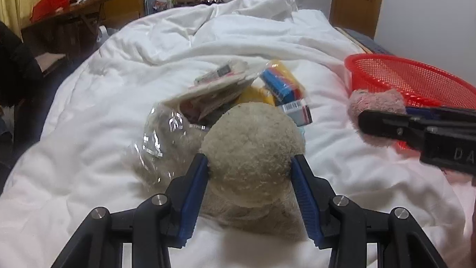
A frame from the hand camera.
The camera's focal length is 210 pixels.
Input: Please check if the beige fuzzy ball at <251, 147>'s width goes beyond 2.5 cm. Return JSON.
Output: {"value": true}
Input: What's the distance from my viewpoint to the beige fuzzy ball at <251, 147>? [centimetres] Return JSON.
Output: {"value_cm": 11.3}
